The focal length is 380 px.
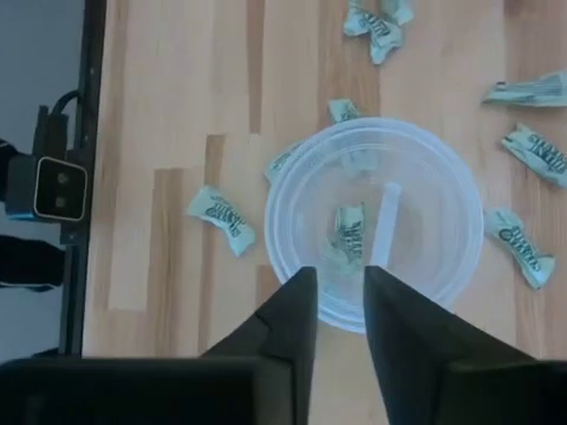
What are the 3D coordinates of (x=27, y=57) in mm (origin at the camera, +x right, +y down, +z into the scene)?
(-782, -476, 1207)

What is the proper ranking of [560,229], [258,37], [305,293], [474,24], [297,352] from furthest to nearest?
[258,37] > [474,24] > [560,229] > [305,293] > [297,352]

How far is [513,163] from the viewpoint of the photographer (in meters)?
0.254

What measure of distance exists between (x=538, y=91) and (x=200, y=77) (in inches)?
9.73

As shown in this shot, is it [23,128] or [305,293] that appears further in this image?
[23,128]

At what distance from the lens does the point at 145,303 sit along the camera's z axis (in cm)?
30.2

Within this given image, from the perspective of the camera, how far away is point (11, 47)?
1.221 meters

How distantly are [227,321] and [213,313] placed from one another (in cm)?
1.3

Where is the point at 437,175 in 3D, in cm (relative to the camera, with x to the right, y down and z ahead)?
(8.2, -2.0, 19.9)

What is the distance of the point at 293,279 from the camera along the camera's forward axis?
9.6 cm

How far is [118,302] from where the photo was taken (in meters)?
0.308

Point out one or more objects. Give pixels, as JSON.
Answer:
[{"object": "clear plastic cup", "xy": [444, 189]}]

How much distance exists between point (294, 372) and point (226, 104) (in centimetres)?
27.5

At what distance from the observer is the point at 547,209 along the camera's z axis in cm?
24.6

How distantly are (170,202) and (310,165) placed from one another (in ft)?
0.477

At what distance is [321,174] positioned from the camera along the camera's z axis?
0.216 m

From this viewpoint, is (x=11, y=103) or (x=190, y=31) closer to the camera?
(x=190, y=31)

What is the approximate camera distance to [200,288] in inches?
11.58
